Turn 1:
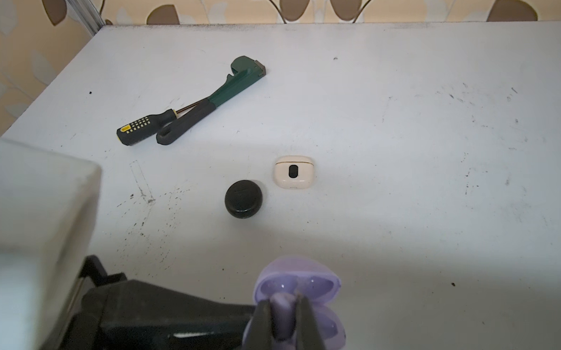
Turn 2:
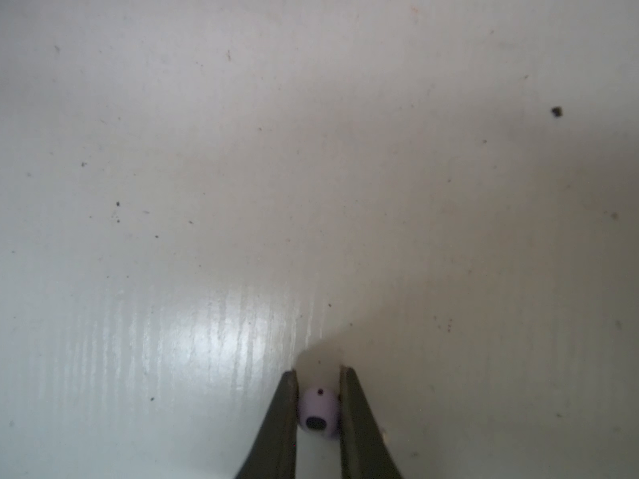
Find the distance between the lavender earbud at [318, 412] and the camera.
approx. 0.089 metres
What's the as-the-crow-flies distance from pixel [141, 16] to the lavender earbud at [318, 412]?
approx. 0.148 metres
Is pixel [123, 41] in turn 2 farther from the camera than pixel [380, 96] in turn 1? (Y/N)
N
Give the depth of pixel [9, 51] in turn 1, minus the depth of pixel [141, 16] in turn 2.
0.397 metres
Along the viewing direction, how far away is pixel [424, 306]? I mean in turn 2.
approx. 0.096 metres
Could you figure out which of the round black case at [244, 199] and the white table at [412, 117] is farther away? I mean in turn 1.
the white table
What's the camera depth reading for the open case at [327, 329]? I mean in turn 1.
approx. 0.113 metres
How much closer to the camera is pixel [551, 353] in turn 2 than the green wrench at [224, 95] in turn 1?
0.327 metres
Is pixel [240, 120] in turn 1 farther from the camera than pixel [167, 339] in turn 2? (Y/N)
Y
